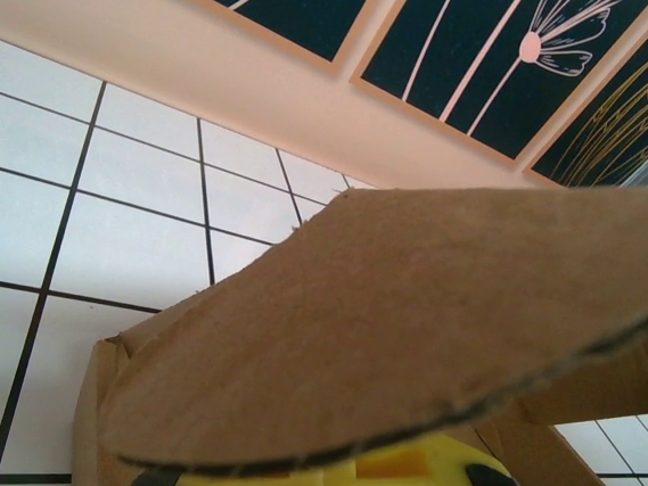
How far off is the surface at x=34, y=395 from whoever took this picture in cm? Roughly is fine. Reply in plain English.
About 20 centimetres from the camera.
Compare the surface at x=140, y=116 with the surface at x=424, y=84: which one is closer to the camera? Reply in plain English.
Should be the surface at x=140, y=116.
Does the surface at x=167, y=157 sit beyond the 23 centimetres mark from the camera? (yes/no)
yes
Is the camera closer to the surface at x=392, y=161 than to the surface at x=202, y=146? (yes/no)
no
